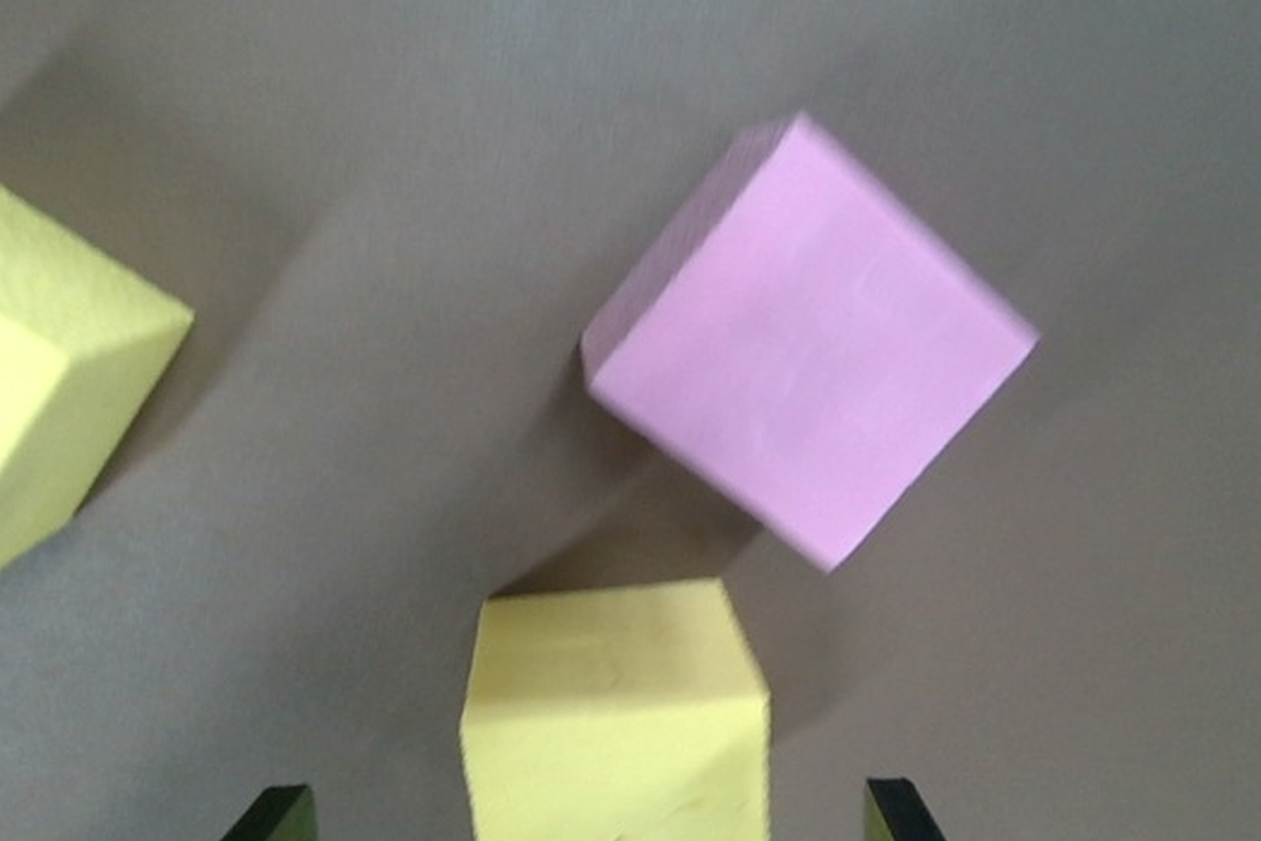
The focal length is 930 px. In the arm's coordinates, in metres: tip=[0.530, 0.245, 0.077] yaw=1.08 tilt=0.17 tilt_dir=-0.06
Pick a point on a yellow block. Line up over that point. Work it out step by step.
Yellow block: at (616, 770)
Where the gripper would land: (588, 734)
Gap right in the image ~ 0.006 m
Gap up in the image ~ -0.008 m
Image right, in the arm's axes = (cos(yaw), sin(yaw)) = (cos(1.08), sin(1.08)) = (0.471, 0.882)
Image up, in the arm's axes = (-sin(yaw), cos(yaw)) = (-0.882, 0.471)
Move = gap right * image right + gap up * image up = 0.006 * (0.471, 0.882) + (-0.008) * (-0.882, 0.471) = (0.010, 0.002) m
Target = tip + move = (0.530, 0.245) + (0.010, 0.002) = (0.540, 0.247) m
Distance to move = sqrt(0.010**2 + 0.002**2) = 0.010 m
Lined up already (within 0.02 m)? 0.010 < 0.02, so yes
